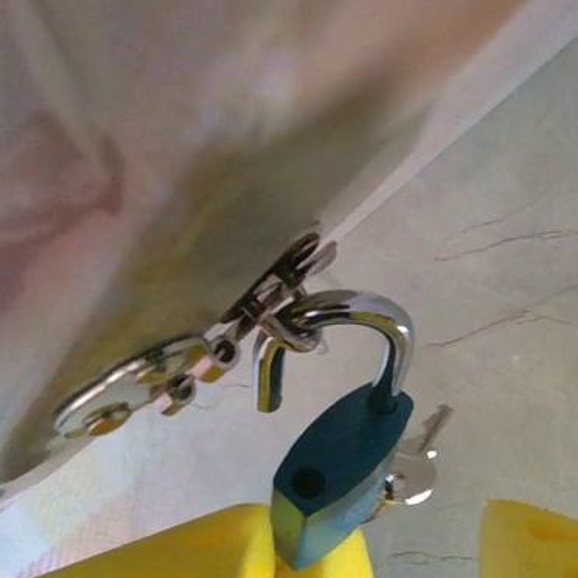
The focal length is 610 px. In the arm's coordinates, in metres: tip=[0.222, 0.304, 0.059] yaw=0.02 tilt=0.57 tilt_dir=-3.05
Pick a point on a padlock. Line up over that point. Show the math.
Padlock: pixel (341, 463)
Spot straight below the gripper: (500, 372)
Error right in the image ~ -0.010 m
Error up in the image ~ 0.006 m (measured in the arm's xy plane; from this camera angle, the point appears below the landing spot)
Image right, in the arm's axes = (cos(yaw), sin(yaw)) = (cos(0.02), sin(0.02)) = (1.000, 0.020)
Image up, in the arm's axes = (-sin(yaw), cos(yaw)) = (-0.020, 1.000)
Move = error right * image right + error up * image up = -0.010 * (1.000, 0.020) + 0.006 * (-0.020, 1.000) = (-0.010, 0.006) m
New position = tip + move = (0.222, 0.304) + (-0.010, 0.006) = (0.212, 0.310) m
Distance to move = sqrt((-0.010)**2 + 0.006**2) = 0.012 m
Lined up before moving (within 0.02 m)? 0.012 < 0.02, so yes
